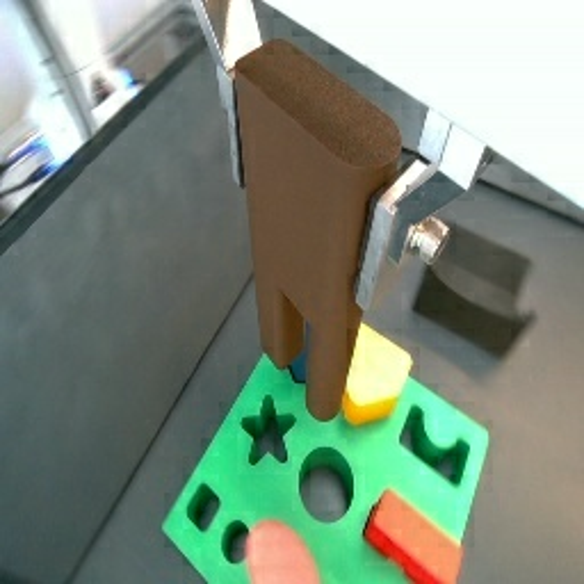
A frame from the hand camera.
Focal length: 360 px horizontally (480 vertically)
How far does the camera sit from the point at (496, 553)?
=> approximately 349 millimeters
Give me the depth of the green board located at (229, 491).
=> approximately 339 millimeters
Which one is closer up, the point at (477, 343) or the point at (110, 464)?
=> the point at (110, 464)
